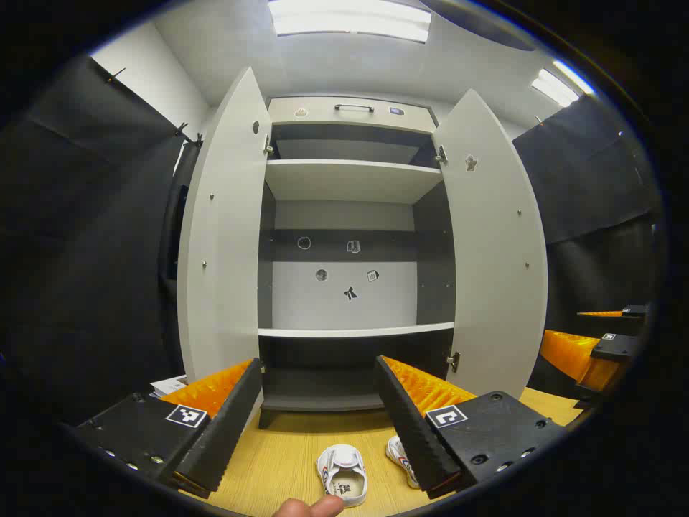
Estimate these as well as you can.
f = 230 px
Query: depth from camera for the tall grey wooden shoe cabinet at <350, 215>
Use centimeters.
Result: 73.0 cm
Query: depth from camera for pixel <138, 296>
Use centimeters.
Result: 60.3 cm
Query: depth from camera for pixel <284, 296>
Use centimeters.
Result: 68.5 cm
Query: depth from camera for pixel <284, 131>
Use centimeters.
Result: 56.1 cm
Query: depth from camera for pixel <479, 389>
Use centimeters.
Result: 32.8 cm
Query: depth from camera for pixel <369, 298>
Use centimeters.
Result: 71.2 cm
